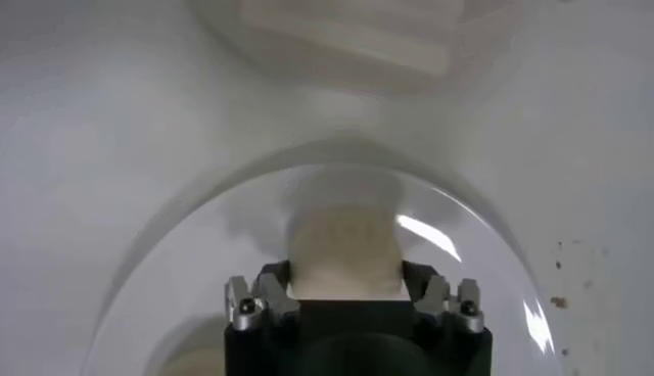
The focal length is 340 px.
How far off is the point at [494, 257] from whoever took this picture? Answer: 243 millimeters.
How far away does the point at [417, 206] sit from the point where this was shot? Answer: 239 millimeters.
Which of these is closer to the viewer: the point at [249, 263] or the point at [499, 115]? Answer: The point at [249, 263].
